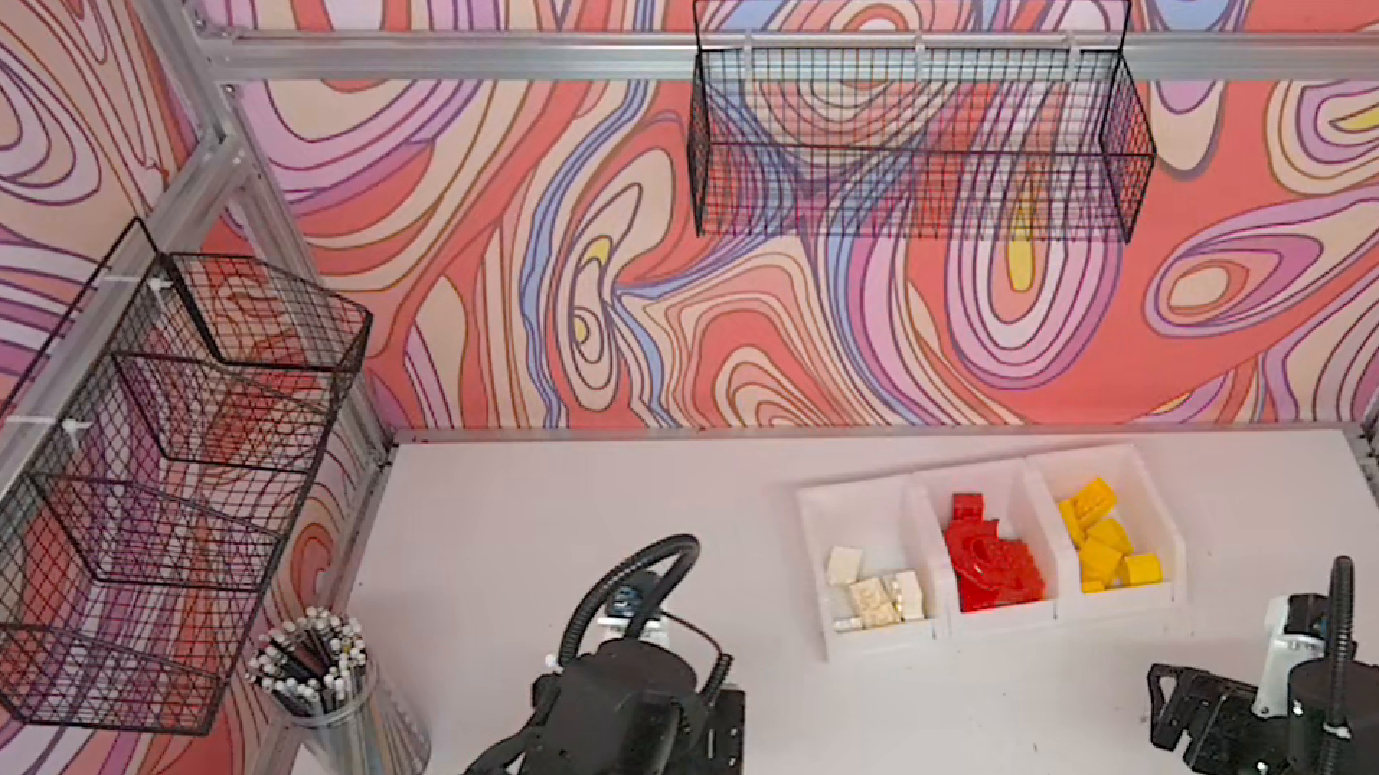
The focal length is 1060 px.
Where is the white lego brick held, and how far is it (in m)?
(872, 601), 1.068 m
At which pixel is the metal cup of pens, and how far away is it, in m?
(316, 667), 0.854 m
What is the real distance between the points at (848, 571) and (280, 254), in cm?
65.6
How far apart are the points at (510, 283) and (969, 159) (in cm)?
50.0
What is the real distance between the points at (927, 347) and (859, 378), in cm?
8.8
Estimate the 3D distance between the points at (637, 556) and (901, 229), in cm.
68.2
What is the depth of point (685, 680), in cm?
56.6
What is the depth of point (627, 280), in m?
1.13
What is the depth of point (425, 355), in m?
1.20
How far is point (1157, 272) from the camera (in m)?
1.14
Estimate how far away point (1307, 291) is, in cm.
115.9
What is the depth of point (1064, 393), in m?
1.24
